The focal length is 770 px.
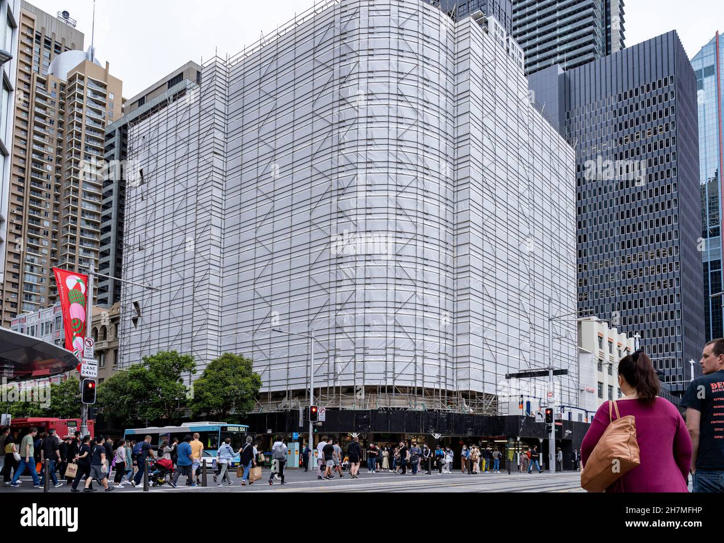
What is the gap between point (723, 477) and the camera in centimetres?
518

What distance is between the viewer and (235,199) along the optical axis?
6792 centimetres

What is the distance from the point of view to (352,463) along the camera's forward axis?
3072 centimetres

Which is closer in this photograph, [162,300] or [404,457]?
[404,457]

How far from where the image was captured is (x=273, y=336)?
61.1 metres

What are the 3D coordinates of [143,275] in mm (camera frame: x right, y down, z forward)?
(-21368, 415, 74976)

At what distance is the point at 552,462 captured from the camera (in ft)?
156

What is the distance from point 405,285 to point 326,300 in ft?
19.8

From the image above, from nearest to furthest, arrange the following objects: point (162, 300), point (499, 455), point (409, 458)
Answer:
point (409, 458), point (499, 455), point (162, 300)

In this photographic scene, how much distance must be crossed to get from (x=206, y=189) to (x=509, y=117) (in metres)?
28.1

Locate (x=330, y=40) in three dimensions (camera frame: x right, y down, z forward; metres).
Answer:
(-2.54, -18.85, 62.50)

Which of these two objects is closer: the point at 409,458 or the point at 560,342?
the point at 409,458

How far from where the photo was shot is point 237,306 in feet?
214

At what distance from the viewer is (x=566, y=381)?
241 feet

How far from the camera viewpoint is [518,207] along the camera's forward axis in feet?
226

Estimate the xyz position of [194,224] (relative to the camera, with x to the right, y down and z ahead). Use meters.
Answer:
(-14.98, -4.19, 68.61)

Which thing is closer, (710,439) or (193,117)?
(710,439)

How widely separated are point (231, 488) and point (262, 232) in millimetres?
40785

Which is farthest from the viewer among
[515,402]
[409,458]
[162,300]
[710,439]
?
[162,300]

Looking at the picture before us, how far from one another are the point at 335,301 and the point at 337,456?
24.9 metres

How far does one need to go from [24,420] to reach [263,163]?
95.7 feet

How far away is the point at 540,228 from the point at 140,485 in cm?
5403

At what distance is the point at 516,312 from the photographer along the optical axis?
2577 inches
